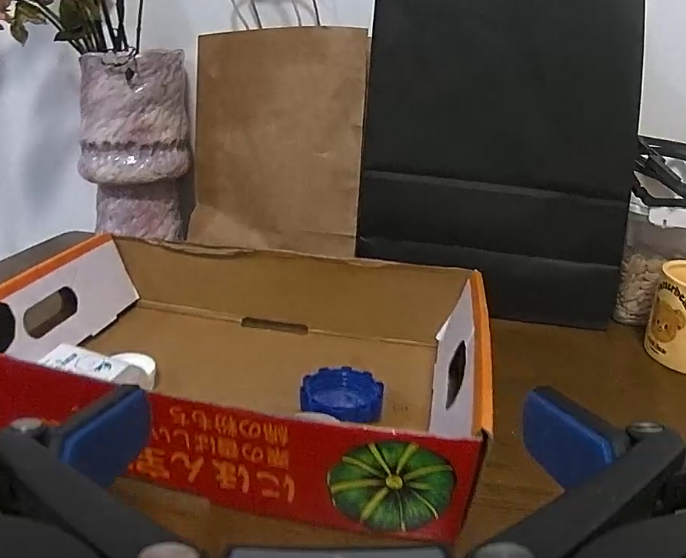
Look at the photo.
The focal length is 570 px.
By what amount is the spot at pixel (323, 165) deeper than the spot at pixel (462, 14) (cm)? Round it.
Around 11 centimetres deeper.

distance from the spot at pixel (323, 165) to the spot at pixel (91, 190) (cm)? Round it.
Approximately 38 centimetres.

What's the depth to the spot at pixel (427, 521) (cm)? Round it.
Close to 26 centimetres.

